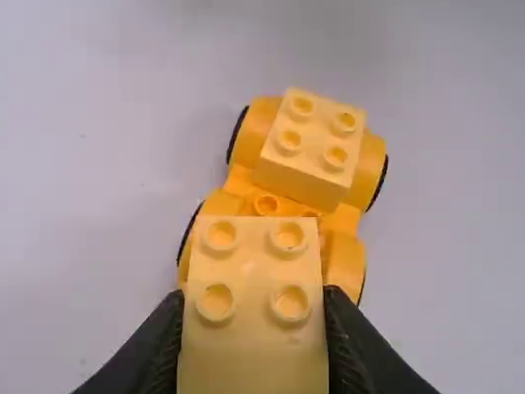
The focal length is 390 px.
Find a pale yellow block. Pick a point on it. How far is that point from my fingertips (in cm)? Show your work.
Where the fingertips would meet: at (255, 309), depth ~ 9.5 cm
Pale yellow block: at (255, 329), depth ~ 8.3 cm
Ahead = object depth - fingertip depth = 8.3 - 9.5 = -1.2 cm
Right of the fingertips ~ 0.0 cm
Down from the fingertips ~ 0.0 cm
Total distance = sqrt(ahead**2 + right**2 + down**2) = sqrt((-1.2)**2 + 0.0**2 + 0.0**2) = 1.2 cm
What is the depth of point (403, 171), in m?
0.183
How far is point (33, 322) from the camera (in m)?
0.129
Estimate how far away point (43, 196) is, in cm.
15.4
